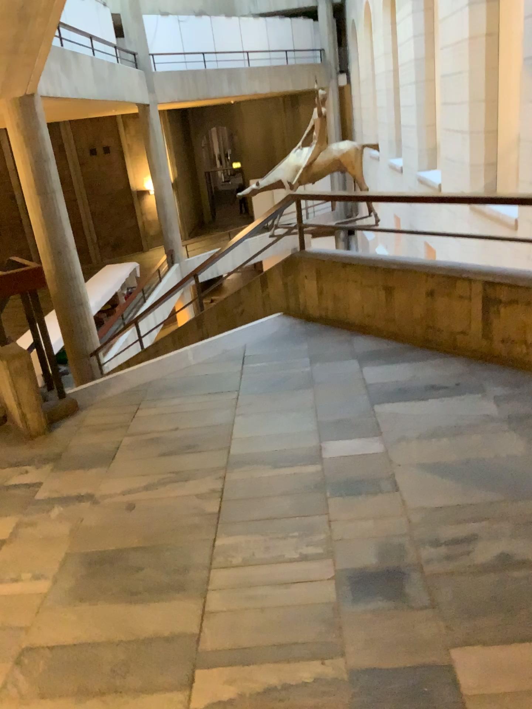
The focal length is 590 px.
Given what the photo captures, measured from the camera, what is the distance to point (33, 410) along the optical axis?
3.28 metres

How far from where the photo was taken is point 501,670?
163cm

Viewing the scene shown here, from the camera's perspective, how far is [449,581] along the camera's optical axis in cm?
196

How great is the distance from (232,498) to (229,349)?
1.79 m

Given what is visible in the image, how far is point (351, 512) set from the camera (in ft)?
7.76

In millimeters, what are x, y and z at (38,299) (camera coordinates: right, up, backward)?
(-1251, 264, -3281)

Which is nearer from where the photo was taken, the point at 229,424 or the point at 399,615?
the point at 399,615

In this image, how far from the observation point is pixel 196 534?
7.75ft

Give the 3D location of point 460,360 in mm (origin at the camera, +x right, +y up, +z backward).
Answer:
(1176, -80, -3570)

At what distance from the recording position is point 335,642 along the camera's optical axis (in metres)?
1.79

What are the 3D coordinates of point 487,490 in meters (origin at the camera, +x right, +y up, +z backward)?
(0.89, -0.58, -2.38)

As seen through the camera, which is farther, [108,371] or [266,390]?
[108,371]

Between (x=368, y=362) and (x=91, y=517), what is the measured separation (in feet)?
6.27

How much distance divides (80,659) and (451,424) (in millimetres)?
1900

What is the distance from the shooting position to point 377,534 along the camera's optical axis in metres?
2.22

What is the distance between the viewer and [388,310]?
13.2ft

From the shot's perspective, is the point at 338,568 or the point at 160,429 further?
the point at 160,429

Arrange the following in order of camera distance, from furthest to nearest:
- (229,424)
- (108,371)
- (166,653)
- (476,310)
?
1. (108,371)
2. (476,310)
3. (229,424)
4. (166,653)

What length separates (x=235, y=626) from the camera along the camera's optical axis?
1908 millimetres

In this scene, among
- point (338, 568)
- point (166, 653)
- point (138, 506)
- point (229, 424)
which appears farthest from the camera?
point (229, 424)

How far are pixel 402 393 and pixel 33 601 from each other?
2.04 m

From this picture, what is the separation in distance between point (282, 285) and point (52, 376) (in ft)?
6.76

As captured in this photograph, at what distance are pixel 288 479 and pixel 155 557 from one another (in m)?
0.68
